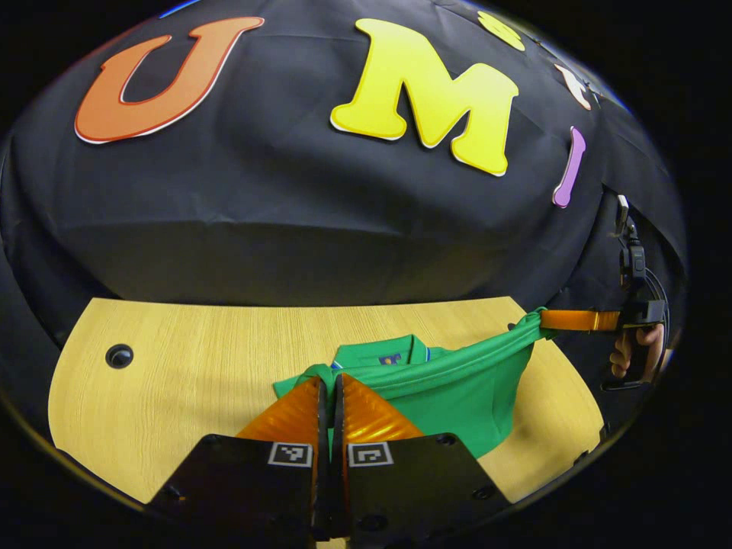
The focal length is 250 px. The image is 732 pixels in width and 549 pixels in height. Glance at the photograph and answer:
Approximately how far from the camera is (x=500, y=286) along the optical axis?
598 mm

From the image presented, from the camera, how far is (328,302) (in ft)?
1.433

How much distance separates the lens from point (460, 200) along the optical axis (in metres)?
0.374

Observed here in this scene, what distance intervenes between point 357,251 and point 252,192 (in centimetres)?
18.6

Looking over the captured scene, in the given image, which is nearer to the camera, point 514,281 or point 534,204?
point 534,204

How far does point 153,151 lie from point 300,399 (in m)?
0.348

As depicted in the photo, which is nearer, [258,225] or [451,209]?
[258,225]

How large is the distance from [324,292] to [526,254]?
51.4 cm

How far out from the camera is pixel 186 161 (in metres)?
0.209

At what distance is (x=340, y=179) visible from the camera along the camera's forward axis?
29.6cm

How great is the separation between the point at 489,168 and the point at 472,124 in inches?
3.73

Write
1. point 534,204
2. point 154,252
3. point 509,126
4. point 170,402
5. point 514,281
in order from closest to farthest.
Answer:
point 170,402 < point 154,252 < point 509,126 < point 534,204 < point 514,281

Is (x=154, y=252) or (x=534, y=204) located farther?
(x=534, y=204)

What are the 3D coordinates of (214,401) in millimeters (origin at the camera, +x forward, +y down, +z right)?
(219, 180, -182)

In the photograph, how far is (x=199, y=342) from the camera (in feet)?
0.948

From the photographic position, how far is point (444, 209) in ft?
1.233

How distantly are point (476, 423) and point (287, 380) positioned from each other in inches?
10.78

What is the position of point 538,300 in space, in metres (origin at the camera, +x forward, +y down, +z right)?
(0.719, 0.101, 0.633)

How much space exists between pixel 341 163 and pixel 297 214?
0.320 ft

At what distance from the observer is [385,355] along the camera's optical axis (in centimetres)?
36.2

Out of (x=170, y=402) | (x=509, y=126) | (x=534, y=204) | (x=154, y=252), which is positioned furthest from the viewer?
(x=534, y=204)

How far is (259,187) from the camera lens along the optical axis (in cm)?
26.8

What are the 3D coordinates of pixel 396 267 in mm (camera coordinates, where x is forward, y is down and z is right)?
(427, -15, 55)
